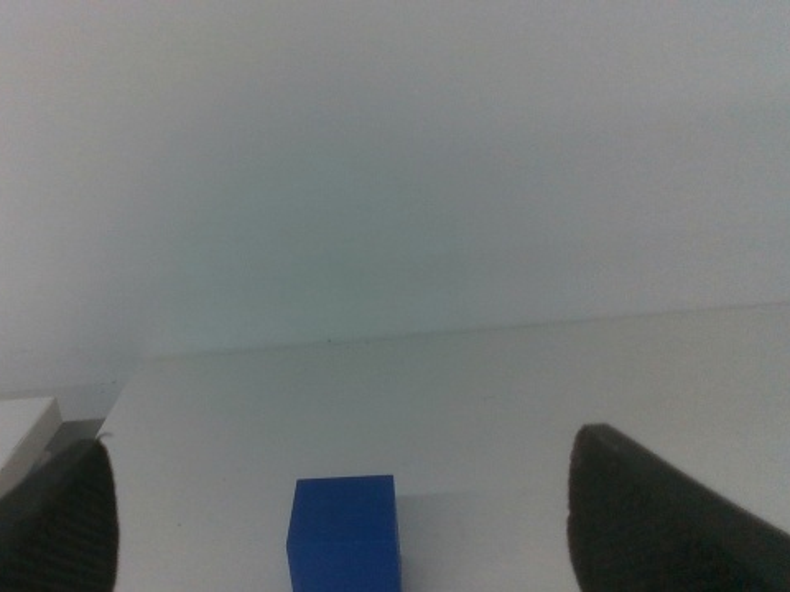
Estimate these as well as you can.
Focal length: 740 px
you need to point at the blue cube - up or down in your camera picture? down
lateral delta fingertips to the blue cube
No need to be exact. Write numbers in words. right nine millimetres
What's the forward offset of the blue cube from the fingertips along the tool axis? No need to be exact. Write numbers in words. one hundred seventy-four millimetres
